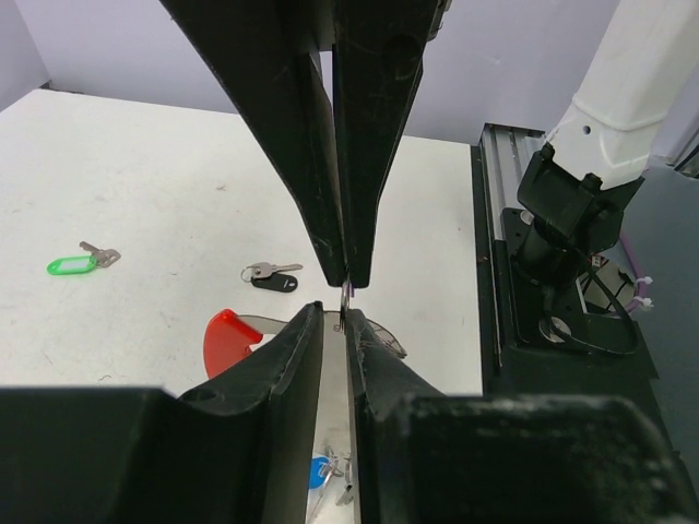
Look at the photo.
Look at the black-tagged key @ (282, 283): is the green key @ (71, 264) to its left or its right in the photo?
a. right b. left
b
Would a 400 mm forward shift leave the gripper's fingertips beyond the black-tagged key @ (282, 283)?
a. Yes b. No
a
